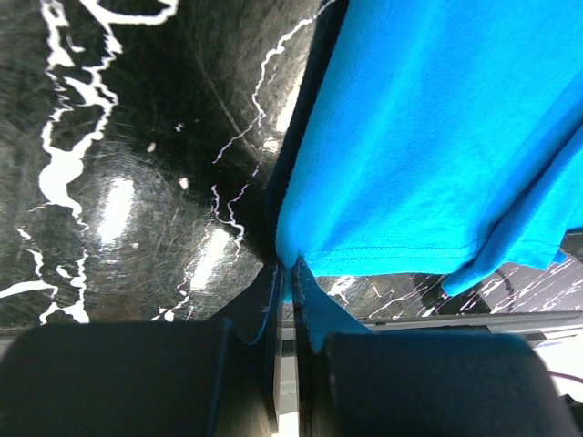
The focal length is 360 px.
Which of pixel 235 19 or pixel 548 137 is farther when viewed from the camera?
pixel 548 137

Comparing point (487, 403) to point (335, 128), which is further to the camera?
point (335, 128)

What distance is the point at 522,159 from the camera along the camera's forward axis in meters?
0.148

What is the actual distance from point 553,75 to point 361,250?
9.4 centimetres

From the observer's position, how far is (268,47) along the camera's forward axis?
0.085m

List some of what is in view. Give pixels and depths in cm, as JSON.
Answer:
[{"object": "blue hem", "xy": [392, 164], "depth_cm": 12.5}]

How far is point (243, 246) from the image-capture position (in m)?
0.137

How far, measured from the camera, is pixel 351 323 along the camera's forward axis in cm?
8.3

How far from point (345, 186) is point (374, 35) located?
50mm

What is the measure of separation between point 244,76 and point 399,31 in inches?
1.58

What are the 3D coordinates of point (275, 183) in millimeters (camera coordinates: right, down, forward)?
(-6, -13, 118)

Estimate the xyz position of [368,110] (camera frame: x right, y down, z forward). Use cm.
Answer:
(2.2, -3.2, 10.3)

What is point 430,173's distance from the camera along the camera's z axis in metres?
0.135

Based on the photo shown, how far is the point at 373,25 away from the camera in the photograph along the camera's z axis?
85 mm

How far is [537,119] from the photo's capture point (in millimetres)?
133

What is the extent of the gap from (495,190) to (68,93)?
6.34 inches

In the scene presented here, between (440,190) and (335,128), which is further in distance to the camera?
(440,190)

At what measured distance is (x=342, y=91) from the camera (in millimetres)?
96
